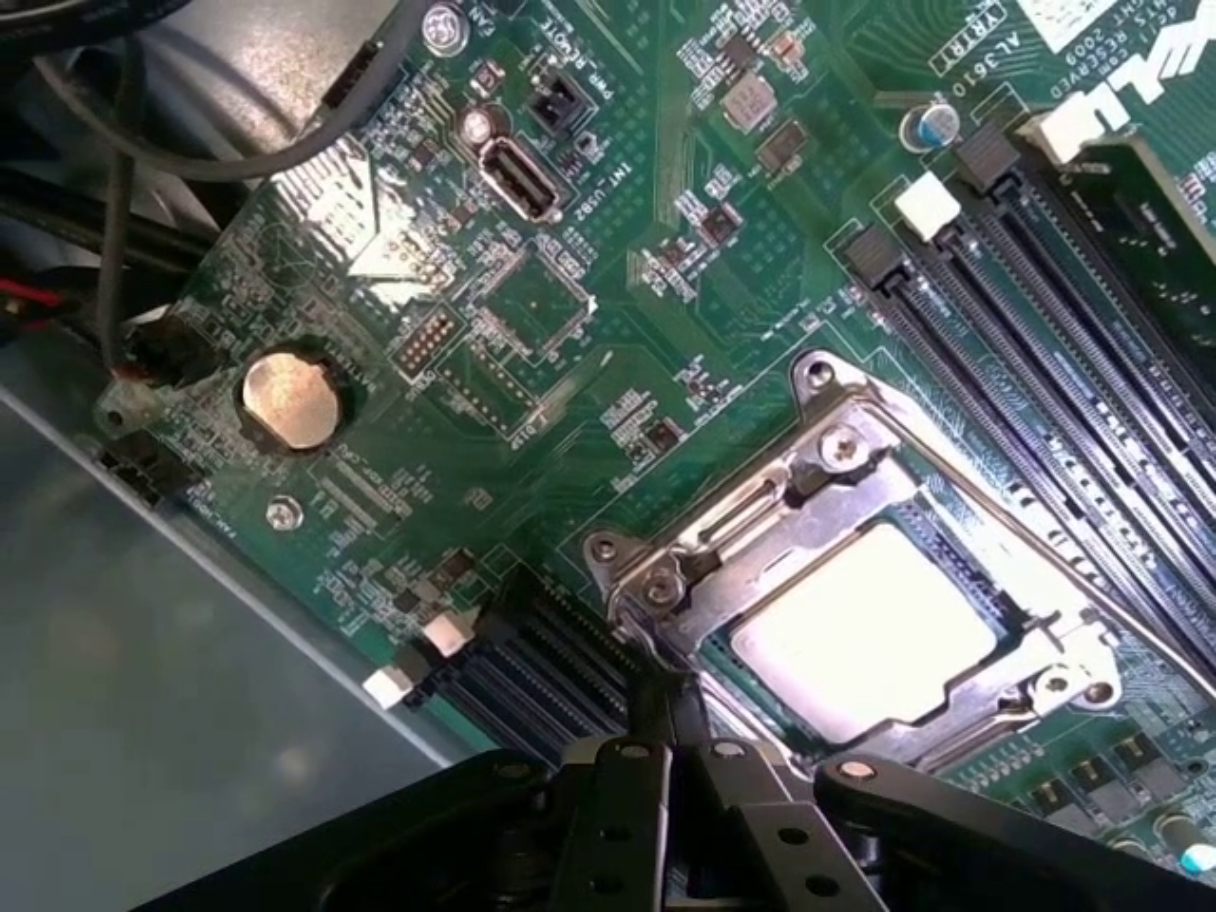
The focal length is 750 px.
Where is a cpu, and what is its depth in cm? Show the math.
Position in the image: (876, 626)
Edges: (789, 705), (947, 577)
Span in pixels = √((947 − 789)² + (705 − 577)²) = 203 px
Actual span ≈ 4.3 cm
Depth = focal length × actual span / span in pixels = 750 × 4.3 / 203 = 15.9 cm
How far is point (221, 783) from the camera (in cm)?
18.5
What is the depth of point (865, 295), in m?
0.135
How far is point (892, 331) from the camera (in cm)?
13.7
